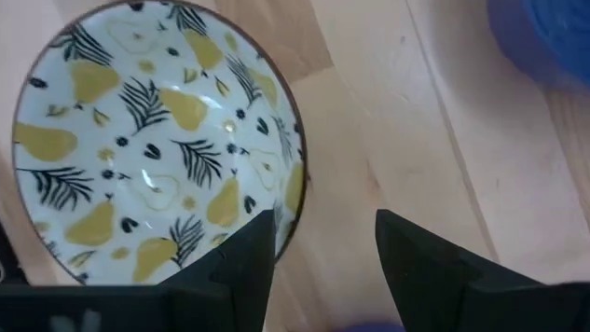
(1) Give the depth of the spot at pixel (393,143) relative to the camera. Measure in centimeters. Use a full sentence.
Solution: From where the picture was taken, the spot at pixel (393,143) is about 15.0 centimeters away.
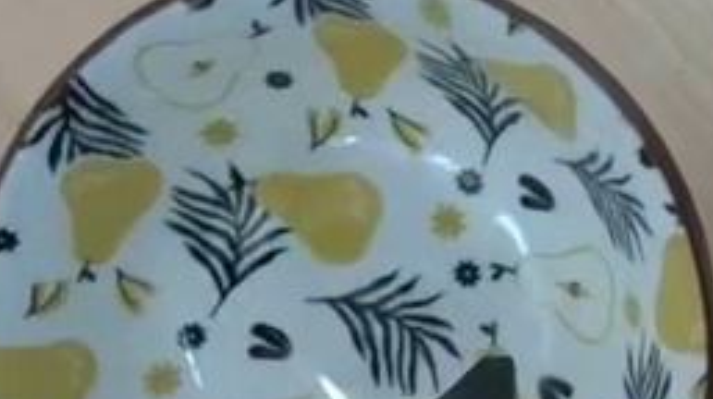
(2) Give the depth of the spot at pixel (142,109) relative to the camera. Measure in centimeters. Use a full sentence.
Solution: From where the picture was taken, the spot at pixel (142,109) is about 16.1 centimeters away.
